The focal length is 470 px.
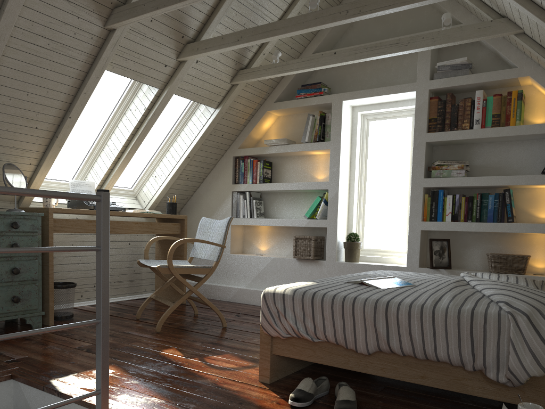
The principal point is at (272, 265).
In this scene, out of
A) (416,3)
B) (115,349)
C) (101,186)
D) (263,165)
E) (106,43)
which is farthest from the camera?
(263,165)

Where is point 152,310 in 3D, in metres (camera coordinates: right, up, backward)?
(-1.00, -0.38, -3.92)

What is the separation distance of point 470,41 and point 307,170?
5.79 ft

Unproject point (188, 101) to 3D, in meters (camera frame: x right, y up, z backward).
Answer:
(-0.73, 1.42, -4.06)

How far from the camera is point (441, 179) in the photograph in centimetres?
344

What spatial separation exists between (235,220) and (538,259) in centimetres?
257

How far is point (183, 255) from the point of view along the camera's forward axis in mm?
4240

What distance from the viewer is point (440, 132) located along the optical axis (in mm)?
3423

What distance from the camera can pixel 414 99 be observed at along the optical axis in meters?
3.72

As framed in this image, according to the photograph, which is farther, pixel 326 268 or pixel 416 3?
pixel 326 268

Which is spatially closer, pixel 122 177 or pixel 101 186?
pixel 101 186

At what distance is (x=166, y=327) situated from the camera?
3285 mm

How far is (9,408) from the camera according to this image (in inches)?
85.9

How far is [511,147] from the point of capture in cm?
336

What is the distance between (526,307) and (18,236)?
2835 millimetres

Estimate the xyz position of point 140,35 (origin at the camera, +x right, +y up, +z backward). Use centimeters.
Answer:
(-84, 146, -298)

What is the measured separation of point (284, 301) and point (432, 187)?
2.00 metres

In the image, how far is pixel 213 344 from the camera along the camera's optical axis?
2842mm

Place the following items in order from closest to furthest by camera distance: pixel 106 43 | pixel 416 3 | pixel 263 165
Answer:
pixel 416 3 < pixel 106 43 < pixel 263 165

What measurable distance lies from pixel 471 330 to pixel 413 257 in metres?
2.03

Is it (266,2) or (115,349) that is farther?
(266,2)

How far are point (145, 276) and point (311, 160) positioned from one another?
76.6 inches

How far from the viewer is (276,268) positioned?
427 centimetres
